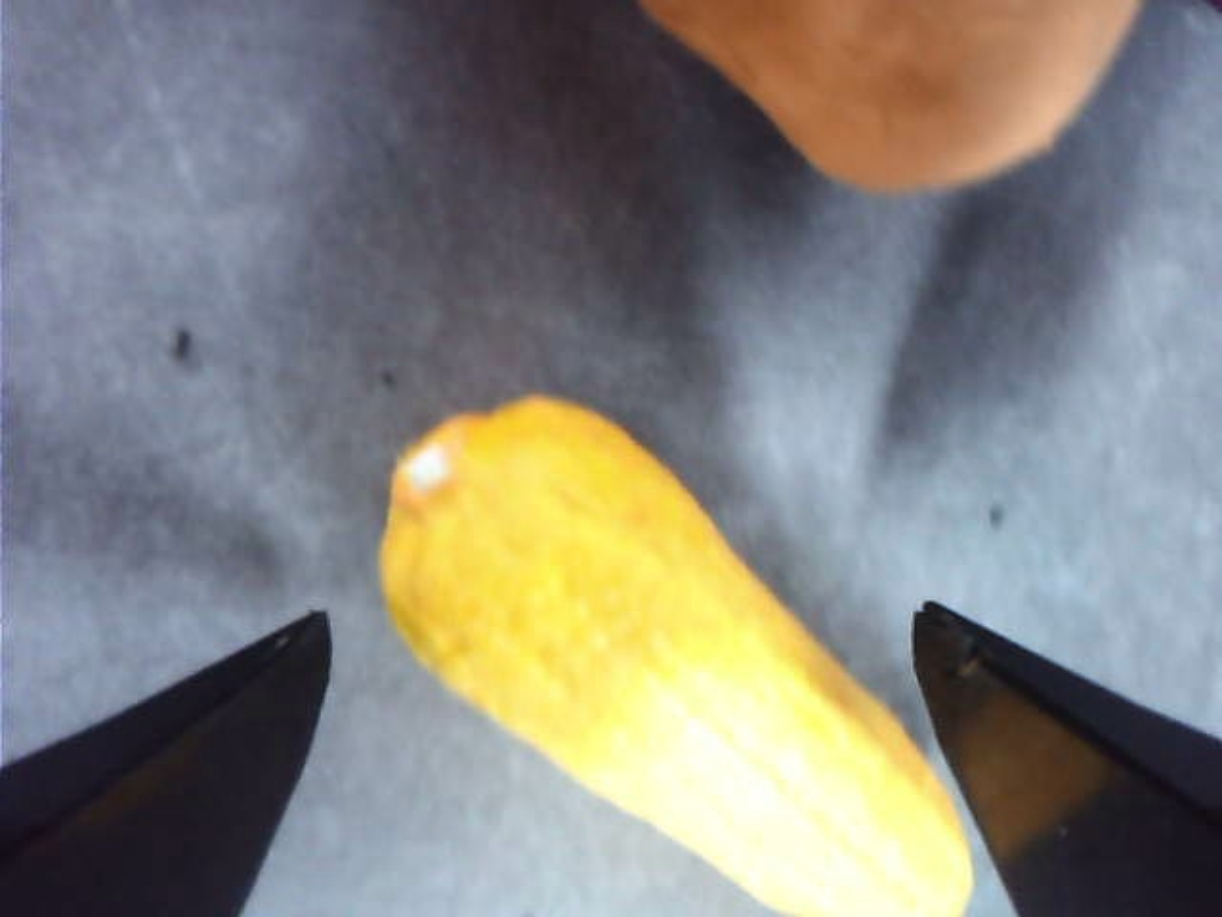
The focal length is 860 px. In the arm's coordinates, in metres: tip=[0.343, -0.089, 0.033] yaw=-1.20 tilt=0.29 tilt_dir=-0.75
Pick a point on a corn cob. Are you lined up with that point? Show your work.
Corn cob: pixel (650, 707)
Where the gripper would land: (625, 635)
Offset right in the picture ≈ -0.001 m
Offset up in the picture ≈ -0.003 m
Picture right, in the arm's axes = (cos(yaw), sin(yaw)) = (cos(-1.20), sin(-1.20)) = (0.362, -0.932)
Picture up, in the arm's axes = (-sin(yaw), cos(yaw)) = (0.932, 0.362)
Move = offset right × picture right + offset up × picture up = -0.001 × (0.362, -0.932) + (-0.003) × (0.932, 0.362) = (-0.003, 0.000) m
Target = tip + move = (0.343, -0.089) + (-0.003, 0.000) = (0.340, -0.089) m
Distance to move = √((-0.003)² + 0.000²) = 0.003 m
Lined up (within 0.02 m)? 0.003 < 0.02, so yes
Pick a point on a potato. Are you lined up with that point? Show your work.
Potato: pixel (898, 86)
Where the gripper would land: (625, 635)
Offset right in the picture ≈ 0.025 m
Offset up in the picture ≈ 0.074 m
Picture right, in the arm's axes = (cos(yaw), sin(yaw)) = (cos(-1.20), sin(-1.20)) = (0.362, -0.932)
Picture up, in the arm's axes = (-sin(yaw), cos(yaw)) = (0.932, 0.362)
Move = offset right × picture right + offset up × picture up = 0.025 × (0.362, -0.932) + 0.074 × (0.932, 0.362) = (0.078, 0.003) m
Target = tip + move = (0.343, -0.089) + (0.078, 0.003) = (0.421, -0.086) m
Distance to move = √(0.078² + 0.003²) = 0.078 m
Lined up (within 0.02 m)? 0.078 ≥ 0.02, so no
